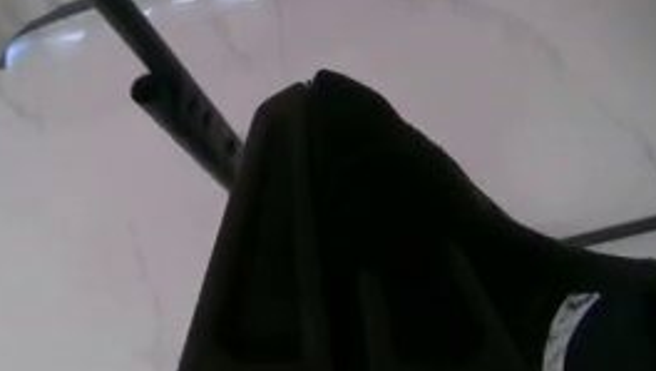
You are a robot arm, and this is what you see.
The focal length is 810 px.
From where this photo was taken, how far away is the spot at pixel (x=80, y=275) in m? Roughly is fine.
1.4 meters, roughly.
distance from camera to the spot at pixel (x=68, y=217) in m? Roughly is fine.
The spot at pixel (x=68, y=217) sits about 1.4 meters away.
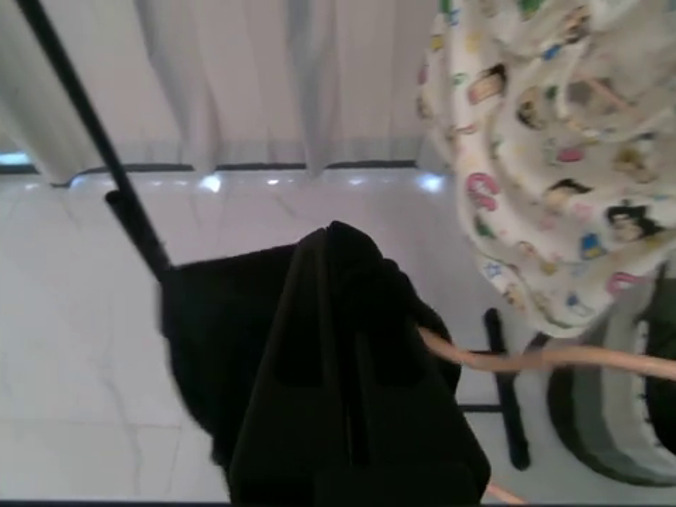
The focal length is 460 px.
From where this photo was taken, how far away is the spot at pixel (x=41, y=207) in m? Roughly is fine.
1.5 meters, roughly.
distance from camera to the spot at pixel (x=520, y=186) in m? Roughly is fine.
The spot at pixel (x=520, y=186) sits about 0.6 meters away.
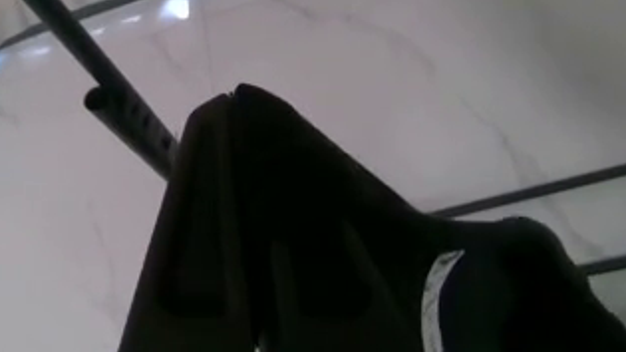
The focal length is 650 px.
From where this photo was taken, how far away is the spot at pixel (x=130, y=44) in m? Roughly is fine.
1.5 meters, roughly.
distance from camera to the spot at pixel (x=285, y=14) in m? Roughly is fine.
The spot at pixel (x=285, y=14) sits about 1.4 meters away.
